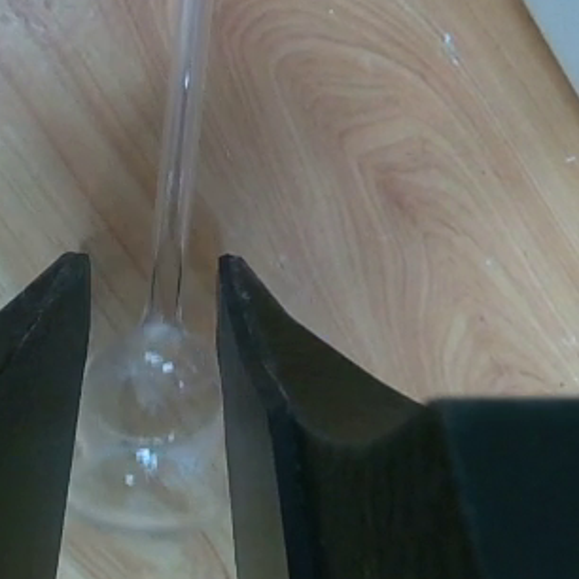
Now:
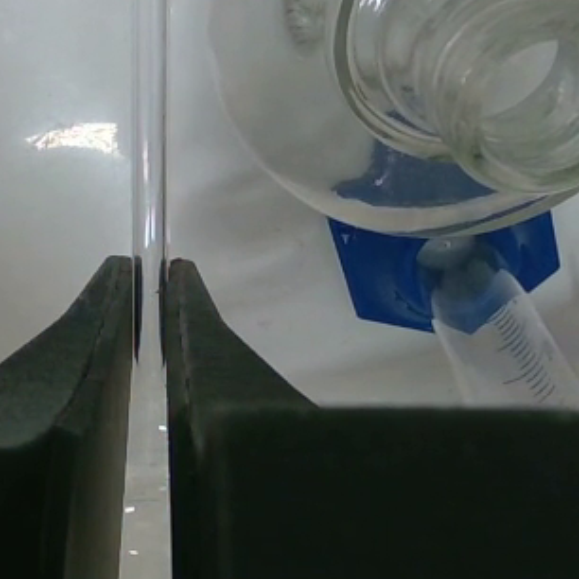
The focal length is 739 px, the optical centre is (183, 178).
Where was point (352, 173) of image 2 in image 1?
moved
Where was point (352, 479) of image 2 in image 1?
on the gripper
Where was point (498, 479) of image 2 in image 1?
on the gripper
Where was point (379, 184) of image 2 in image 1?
moved
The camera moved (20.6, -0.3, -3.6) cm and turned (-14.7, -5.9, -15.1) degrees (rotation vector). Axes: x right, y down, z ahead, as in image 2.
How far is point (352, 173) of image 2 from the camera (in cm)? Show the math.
Same point in image 1: it moved, so can't triangulate
Depth by eye ≈ 12.4 cm
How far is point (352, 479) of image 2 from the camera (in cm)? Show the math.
Same point in image 1: it moves with the camera, so can't triangulate
Depth by eye ≈ 3.1 cm
